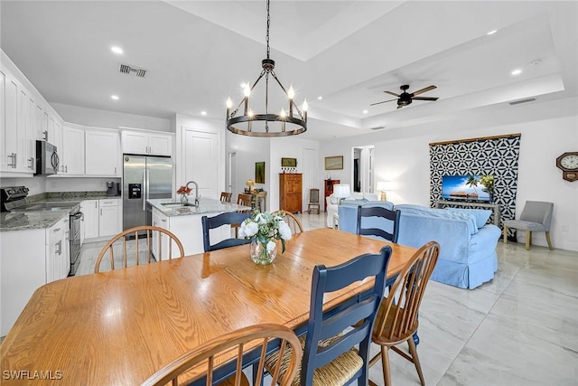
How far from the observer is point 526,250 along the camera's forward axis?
14.5 ft

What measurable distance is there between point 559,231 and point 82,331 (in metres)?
6.89

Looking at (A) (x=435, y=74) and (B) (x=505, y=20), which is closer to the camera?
(B) (x=505, y=20)

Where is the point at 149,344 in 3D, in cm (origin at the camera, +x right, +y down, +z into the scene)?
(-45, 49, 79)

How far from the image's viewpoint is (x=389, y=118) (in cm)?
649

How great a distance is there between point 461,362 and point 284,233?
1.61 meters

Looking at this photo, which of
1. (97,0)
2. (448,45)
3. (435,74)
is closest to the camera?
(97,0)

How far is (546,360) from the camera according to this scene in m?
1.78

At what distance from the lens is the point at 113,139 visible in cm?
508

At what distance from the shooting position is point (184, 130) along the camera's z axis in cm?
554

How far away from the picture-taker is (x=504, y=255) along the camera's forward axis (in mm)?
4180

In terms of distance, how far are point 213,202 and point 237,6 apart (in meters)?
2.95

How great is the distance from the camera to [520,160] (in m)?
5.09

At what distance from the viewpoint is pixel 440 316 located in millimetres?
2326

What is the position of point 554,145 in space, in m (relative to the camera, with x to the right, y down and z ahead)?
(5.06, -0.89, 4.68)

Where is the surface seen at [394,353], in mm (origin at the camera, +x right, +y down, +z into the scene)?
(797, 1218, 1866)

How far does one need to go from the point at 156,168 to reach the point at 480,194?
7116 millimetres

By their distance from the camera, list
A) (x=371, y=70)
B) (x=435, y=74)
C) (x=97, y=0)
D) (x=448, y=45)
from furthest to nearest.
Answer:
(x=435, y=74)
(x=371, y=70)
(x=448, y=45)
(x=97, y=0)

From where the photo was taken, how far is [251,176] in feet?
29.5

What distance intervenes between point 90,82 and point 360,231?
451cm

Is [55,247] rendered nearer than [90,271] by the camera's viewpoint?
Yes

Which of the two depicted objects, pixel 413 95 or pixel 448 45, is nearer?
pixel 448 45

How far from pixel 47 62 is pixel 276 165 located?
5.87 meters
